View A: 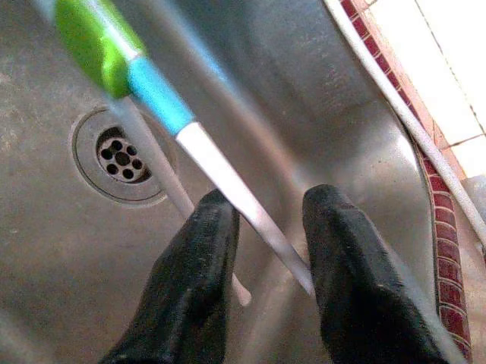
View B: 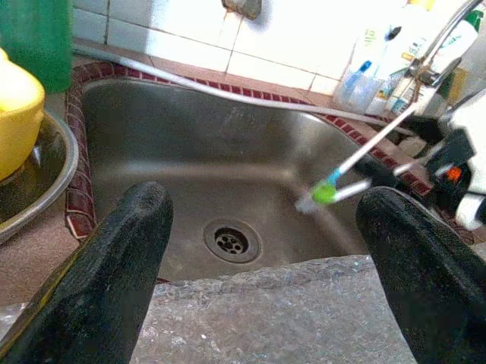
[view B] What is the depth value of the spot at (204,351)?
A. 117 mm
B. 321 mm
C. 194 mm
A.
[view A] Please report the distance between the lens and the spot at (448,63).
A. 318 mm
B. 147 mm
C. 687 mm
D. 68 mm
A.
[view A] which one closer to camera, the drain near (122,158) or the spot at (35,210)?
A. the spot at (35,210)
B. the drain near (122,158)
A.
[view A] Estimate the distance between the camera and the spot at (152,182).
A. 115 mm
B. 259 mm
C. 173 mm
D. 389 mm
B.
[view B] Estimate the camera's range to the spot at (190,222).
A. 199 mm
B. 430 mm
B.
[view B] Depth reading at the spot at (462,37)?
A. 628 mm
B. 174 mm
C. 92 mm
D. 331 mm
A.
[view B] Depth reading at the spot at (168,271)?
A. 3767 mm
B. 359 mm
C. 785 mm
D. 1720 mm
B.
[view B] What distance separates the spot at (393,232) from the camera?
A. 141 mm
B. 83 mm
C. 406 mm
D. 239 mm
B.
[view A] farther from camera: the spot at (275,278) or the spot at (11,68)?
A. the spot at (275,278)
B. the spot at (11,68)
A.
